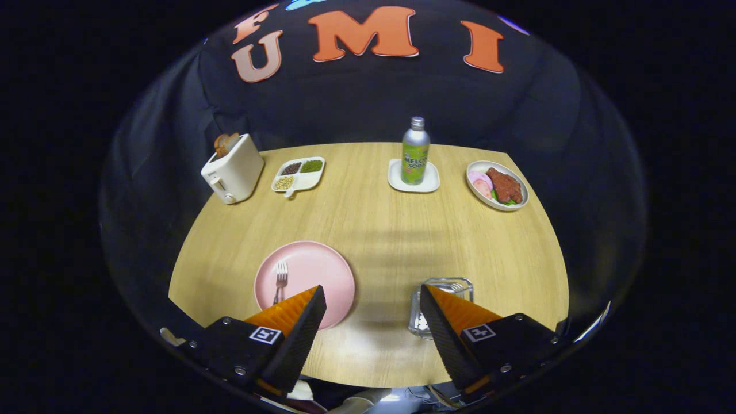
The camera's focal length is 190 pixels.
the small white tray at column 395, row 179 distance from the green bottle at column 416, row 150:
5.1 inches
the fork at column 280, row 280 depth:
12.5 inches
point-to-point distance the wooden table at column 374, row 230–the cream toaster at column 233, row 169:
16.5 inches
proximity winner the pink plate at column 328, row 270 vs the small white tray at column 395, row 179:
The pink plate
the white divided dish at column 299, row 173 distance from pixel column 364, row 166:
7.6 inches
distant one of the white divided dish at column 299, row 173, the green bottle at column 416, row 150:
The white divided dish
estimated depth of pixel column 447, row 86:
17.5 inches
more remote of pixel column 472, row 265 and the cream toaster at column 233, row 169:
The cream toaster at column 233, row 169
